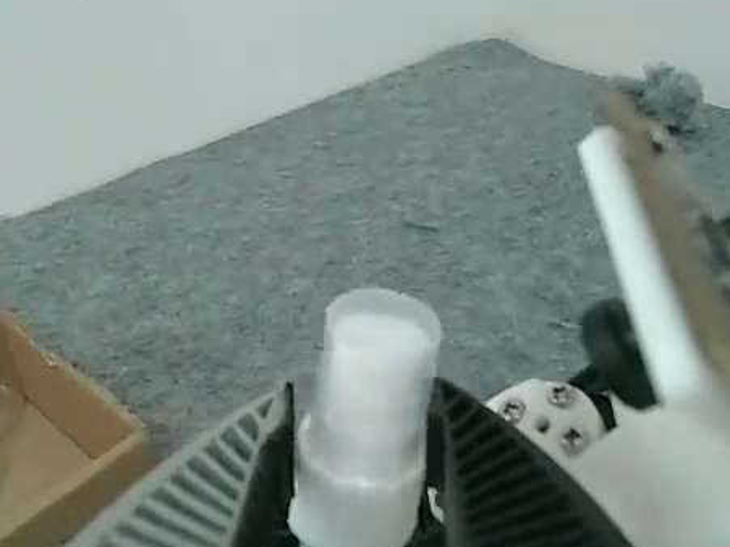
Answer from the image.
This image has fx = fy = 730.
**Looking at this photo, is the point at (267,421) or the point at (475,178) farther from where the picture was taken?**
point at (475,178)

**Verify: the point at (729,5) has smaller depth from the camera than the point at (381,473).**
no

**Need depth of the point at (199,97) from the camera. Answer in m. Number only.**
0.602

